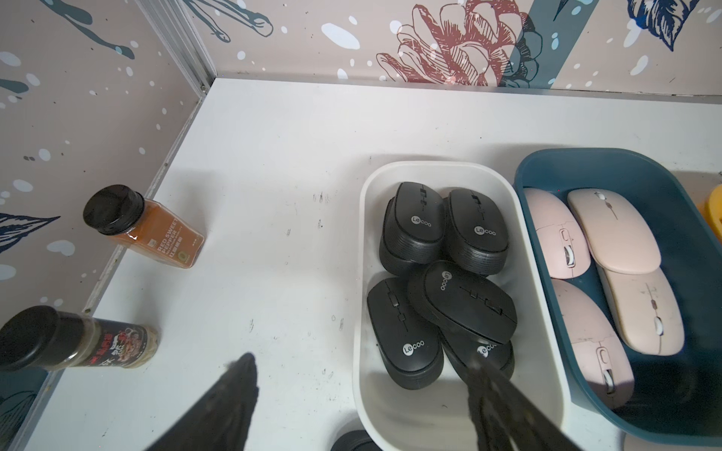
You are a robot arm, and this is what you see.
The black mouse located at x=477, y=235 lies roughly 186mm from the fingertips.
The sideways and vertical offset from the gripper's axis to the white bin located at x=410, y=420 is 47mm to the right and 170mm down.
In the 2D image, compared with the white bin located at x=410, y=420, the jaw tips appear higher.
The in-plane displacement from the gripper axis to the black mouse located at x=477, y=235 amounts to 112mm to the right and 32mm down.
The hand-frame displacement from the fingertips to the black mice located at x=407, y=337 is 45mm to the right, 110mm down and 103mm forward.
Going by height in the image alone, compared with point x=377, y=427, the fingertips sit higher.
